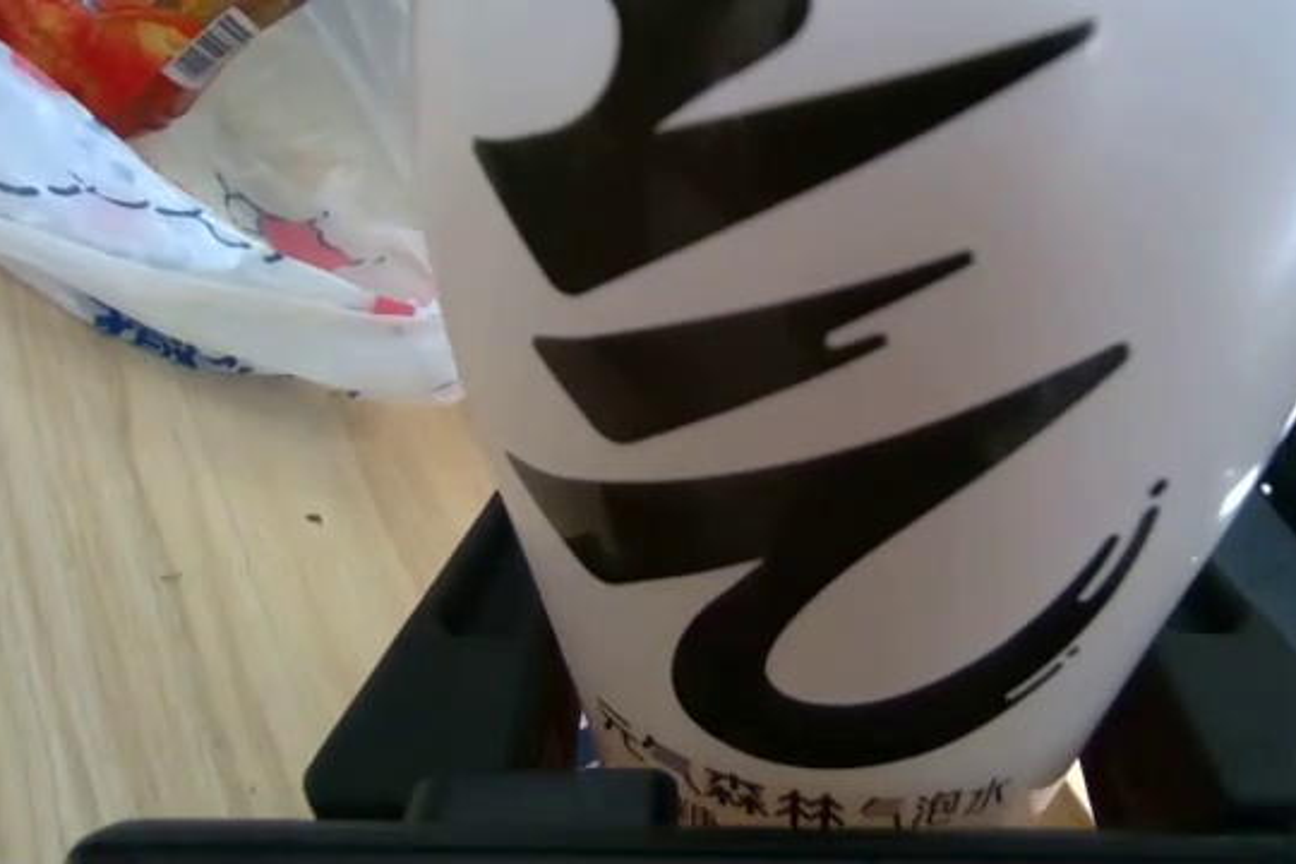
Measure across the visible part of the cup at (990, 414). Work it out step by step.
Actual size ≈ 6.5 cm
Endpoints: (481, 414), (1292, 414)
Size in pixels = 1292 - 481 = 811 px
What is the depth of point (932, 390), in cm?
5.2
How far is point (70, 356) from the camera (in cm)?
20.1
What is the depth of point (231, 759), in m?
0.168
